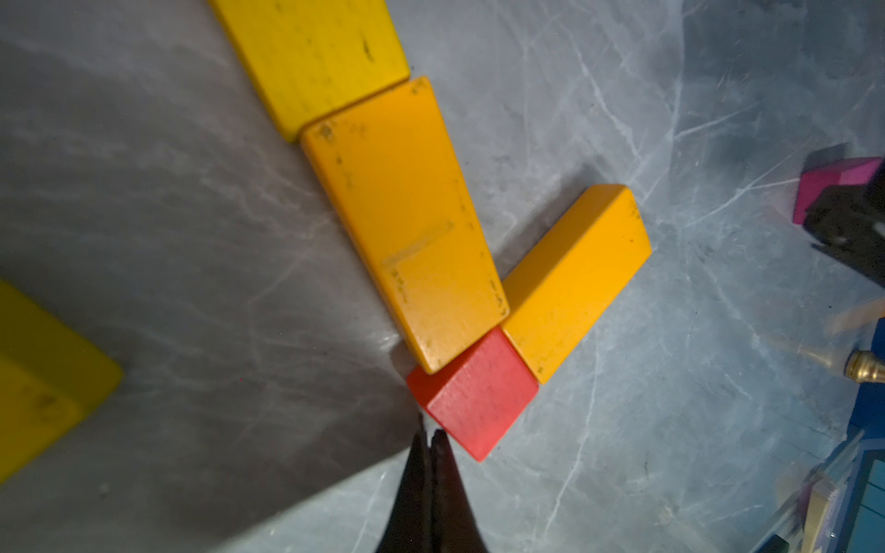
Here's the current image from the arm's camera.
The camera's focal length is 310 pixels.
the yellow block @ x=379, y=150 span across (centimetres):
3.0
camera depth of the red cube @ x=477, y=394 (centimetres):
9.2
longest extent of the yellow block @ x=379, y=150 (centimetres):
6.2
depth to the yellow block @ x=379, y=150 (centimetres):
6.7
